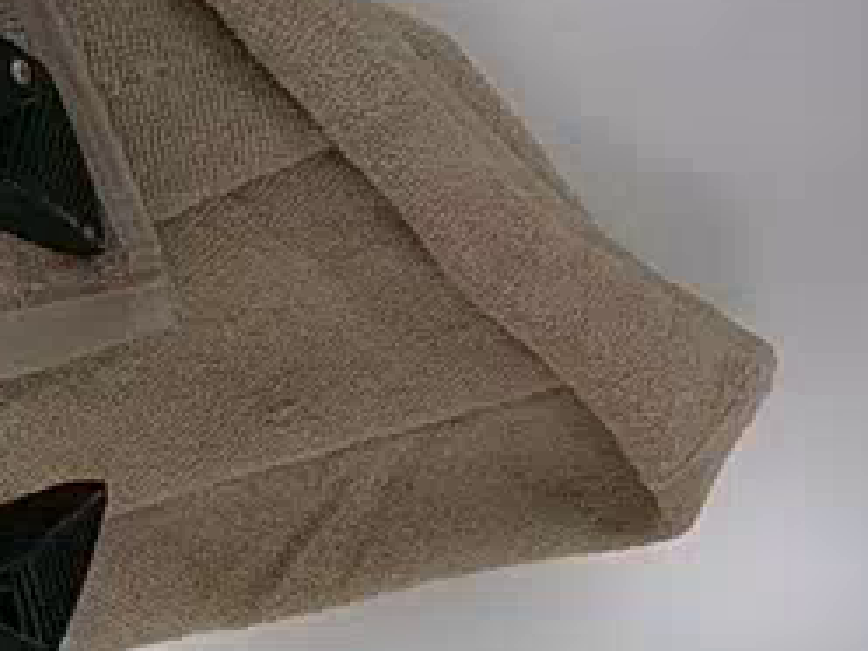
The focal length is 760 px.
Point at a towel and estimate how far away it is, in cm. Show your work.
Location: (432, 400)
Opposite edges: (136, 645), (456, 50)
Size in the image = sqrt((456 - 136)**2 + (645 - 50)**2) = 676 px
Physical size ~ 21.4 cm
Distance from the camera = focal length * physical size / size in the image = 760 * 21.4 / 676 = 24.1 cm
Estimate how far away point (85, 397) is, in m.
0.239
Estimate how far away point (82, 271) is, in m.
0.220
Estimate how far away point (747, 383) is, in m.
0.234
